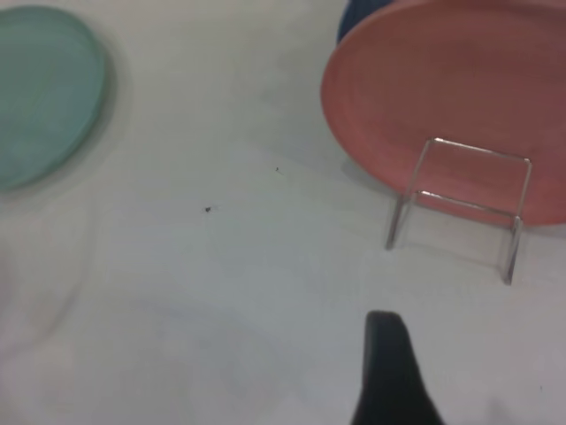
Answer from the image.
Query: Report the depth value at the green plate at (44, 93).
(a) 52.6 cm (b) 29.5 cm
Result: a
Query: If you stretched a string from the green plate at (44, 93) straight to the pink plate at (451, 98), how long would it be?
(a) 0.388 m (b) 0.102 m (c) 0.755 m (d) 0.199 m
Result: a
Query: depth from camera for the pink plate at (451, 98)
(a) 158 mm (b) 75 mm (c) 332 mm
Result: c
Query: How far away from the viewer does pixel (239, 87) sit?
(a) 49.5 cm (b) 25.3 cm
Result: a
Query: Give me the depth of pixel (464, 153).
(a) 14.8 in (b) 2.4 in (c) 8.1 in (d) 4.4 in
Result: a
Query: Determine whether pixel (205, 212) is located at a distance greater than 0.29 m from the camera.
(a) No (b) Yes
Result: b
